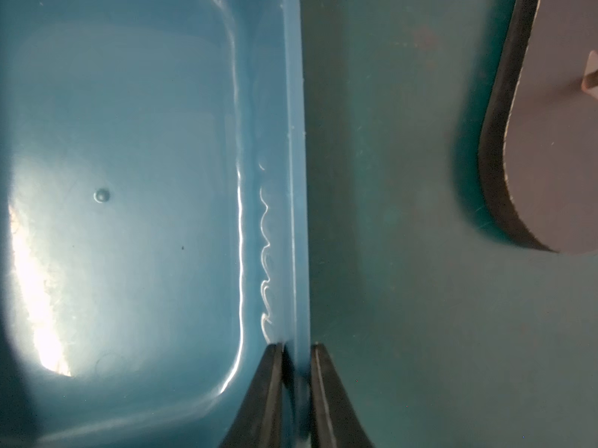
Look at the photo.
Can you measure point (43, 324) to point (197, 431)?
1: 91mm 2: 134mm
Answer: 1: 91mm
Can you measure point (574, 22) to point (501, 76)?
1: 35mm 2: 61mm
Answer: 2: 61mm
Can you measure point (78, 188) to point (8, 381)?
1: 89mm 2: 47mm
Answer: 1: 89mm
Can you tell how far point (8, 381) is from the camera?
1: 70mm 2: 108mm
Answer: 2: 108mm
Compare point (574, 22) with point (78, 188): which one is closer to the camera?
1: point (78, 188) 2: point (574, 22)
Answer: 1: point (78, 188)
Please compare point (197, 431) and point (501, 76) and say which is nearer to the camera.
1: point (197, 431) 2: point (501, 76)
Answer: 1: point (197, 431)
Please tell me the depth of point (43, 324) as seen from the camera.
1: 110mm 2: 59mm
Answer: 1: 110mm
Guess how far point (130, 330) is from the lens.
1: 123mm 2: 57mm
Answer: 1: 123mm
